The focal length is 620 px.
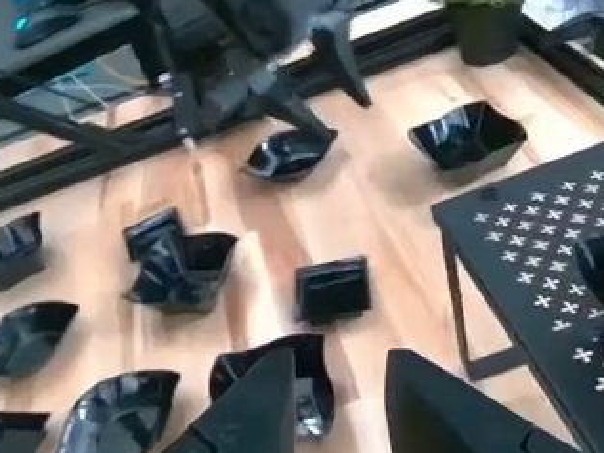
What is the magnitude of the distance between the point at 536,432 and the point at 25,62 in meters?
1.096

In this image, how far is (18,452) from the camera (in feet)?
1.544

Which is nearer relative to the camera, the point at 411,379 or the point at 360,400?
the point at 411,379

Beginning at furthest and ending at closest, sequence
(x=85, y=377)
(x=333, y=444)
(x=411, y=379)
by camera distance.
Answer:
(x=85, y=377) > (x=333, y=444) > (x=411, y=379)

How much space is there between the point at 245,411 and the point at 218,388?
0.370 meters

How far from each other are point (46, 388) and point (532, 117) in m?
0.526

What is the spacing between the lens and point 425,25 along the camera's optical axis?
2.701 feet

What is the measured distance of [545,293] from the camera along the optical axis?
27.4 centimetres

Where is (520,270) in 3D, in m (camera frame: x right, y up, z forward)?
(0.101, -0.021, 0.289)

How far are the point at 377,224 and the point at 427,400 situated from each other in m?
0.495

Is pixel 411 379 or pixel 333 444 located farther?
pixel 333 444

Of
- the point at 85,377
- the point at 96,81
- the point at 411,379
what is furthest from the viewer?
the point at 96,81

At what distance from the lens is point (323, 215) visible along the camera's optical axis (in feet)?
1.985

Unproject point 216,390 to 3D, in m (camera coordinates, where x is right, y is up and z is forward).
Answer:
(-0.060, -0.117, 0.433)

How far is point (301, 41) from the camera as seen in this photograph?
50.3 centimetres

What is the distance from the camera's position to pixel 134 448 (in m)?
0.432

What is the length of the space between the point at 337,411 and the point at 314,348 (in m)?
0.047

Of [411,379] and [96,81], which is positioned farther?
[96,81]

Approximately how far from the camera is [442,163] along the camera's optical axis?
0.595 meters

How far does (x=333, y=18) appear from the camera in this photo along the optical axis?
0.511 m

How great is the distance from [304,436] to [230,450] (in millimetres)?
361

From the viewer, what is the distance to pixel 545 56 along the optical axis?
27.91 inches

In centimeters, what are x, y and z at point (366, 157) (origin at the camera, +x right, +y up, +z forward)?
(6.7, 7.1, 65.9)
